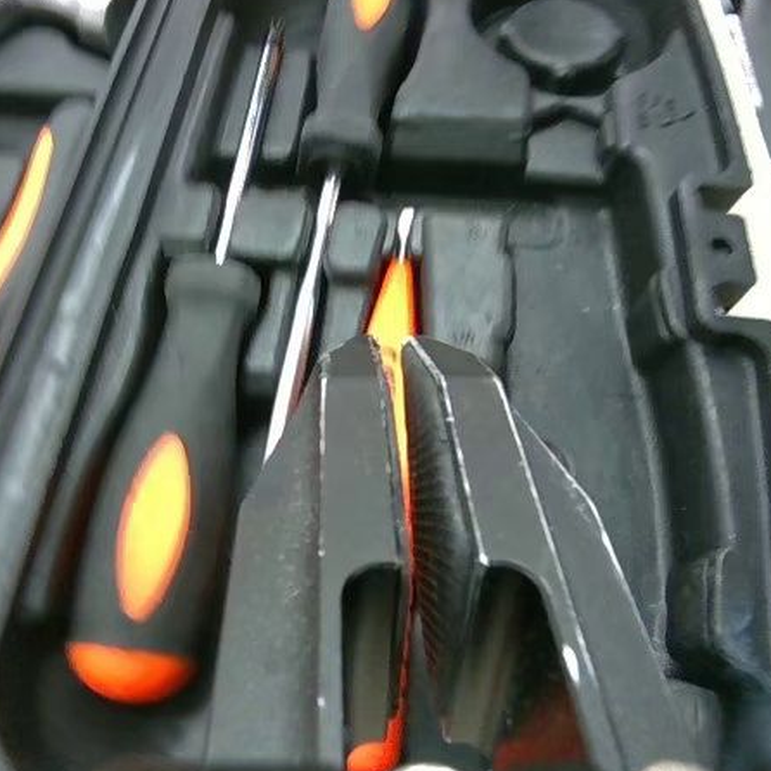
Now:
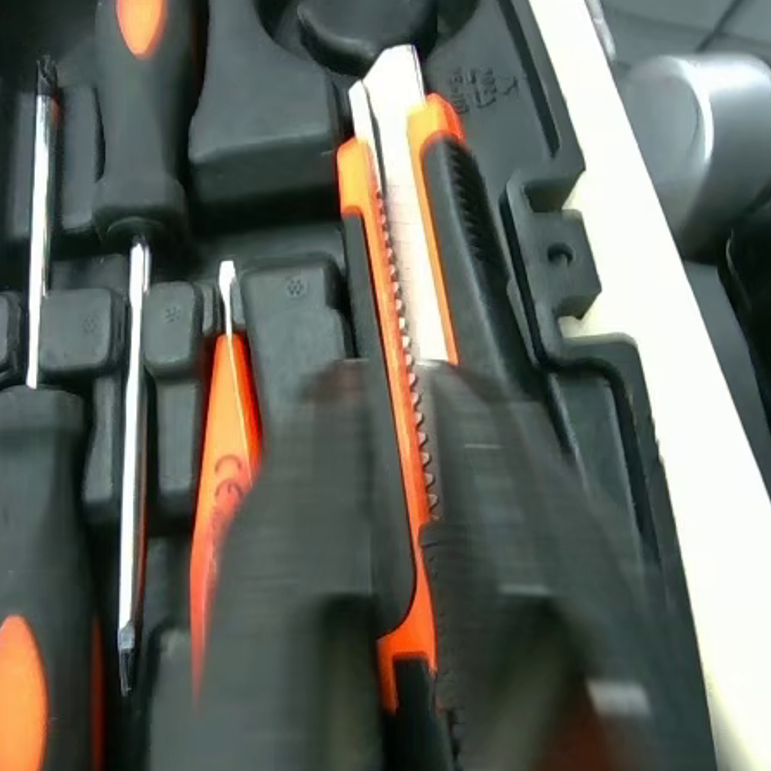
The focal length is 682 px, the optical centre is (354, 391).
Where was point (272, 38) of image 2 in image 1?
[481, 40]
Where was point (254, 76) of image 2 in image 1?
[460, 64]
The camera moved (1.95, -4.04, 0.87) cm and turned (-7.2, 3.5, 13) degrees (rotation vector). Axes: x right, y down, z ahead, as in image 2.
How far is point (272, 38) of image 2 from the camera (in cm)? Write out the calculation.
In image 1: (481, 40)
Lens distortion: small
Without the rotation = (481, 40) rotated by (7.2, -3.5, -13) degrees = (349, -90)
Shift in y = -90 − 38 = -128 px
Pixels from centre = -90 − 391 = -481 px
Depth = (focal length × move down − pixels from centre × move ahead) ÷ shift = (682 × (-4.04) − (-481) × 0.87) ÷ (-128) = (-2755.28 − (-418.47)) ÷ (-128) = -2336.81 ÷ (-128) = 18.3 cm
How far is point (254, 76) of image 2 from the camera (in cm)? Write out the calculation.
In image 1: (460, 64)
Lens distortion: small
Without the rotation = (460, 64) rotated by (7.2, -3.5, -13) degrees = (333, -59)
Shift in y = -59 − 76 = -135 px
Pixels from centre = -59 − 391 = -450 px
Depth = (focal length × move down − pixels from centre × move ahead) ÷ shift = (682 × (-4.04) − (-450) × 0.87) ÷ (-135) = (-2755.28 − (-391.5)) ÷ (-135) = -2363.78 ÷ (-135) = 17.5 cm
